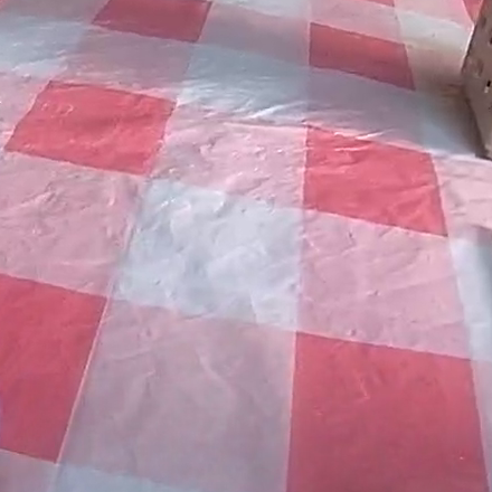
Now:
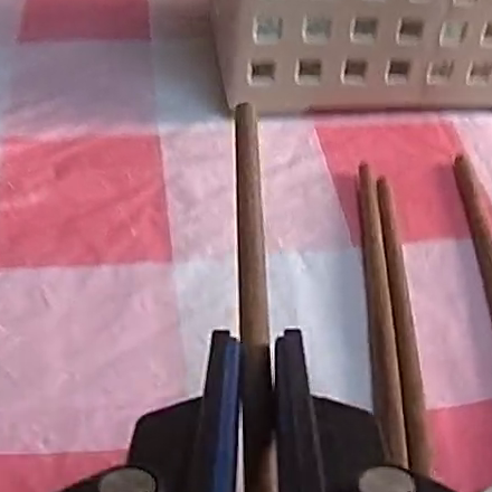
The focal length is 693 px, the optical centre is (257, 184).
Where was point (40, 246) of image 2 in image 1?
[345, 202]
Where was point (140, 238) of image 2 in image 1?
[422, 216]
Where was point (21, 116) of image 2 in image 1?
[319, 114]
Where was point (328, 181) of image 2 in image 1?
out of view
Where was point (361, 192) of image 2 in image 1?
out of view
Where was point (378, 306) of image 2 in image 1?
out of view
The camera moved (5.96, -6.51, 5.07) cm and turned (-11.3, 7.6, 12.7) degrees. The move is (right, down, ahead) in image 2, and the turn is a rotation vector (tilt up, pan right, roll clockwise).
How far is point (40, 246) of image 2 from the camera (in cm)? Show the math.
Same point in image 1: (345, 202)
Lens distortion: too large to triangulate
Estimated depth ≈ 20.2 cm
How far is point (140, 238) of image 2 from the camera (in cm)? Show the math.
Same point in image 1: (422, 216)
Lens distortion: small
With the camera's turn undone = (422, 216) rotated by (11.3, -7.6, -12.7) degrees = (317, 53)
Shift in y = 53 - 238 = -185 px
Pixels from centre = 53 - 184 = -131 px
Depth = (focal length * move down - pixels from centre * move ahead) / shift = (693 * (-6.51) - (-131) * 5.07) / (-185) = (-4511.43 - (-664.17)) / (-185) = -3847.26 / (-185) = 20.8 cm
